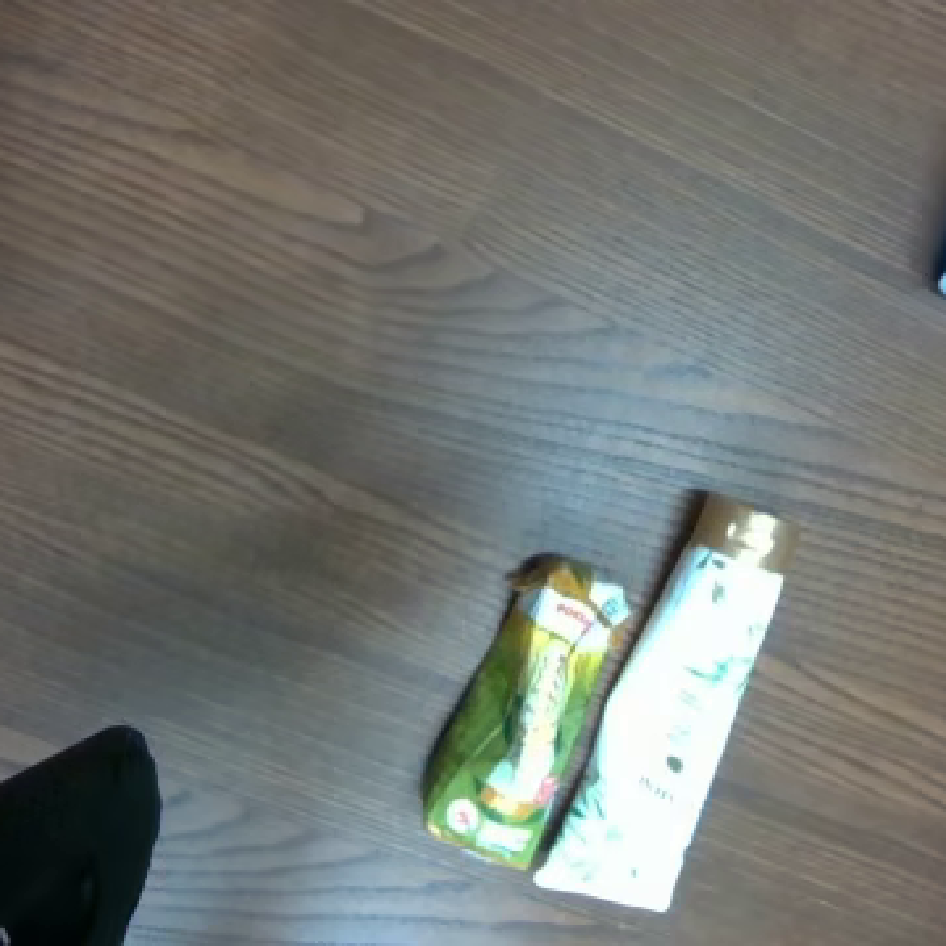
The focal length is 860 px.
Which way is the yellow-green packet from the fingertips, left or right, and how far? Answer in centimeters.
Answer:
3.7 to the left
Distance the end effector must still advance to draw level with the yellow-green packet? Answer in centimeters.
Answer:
21.6
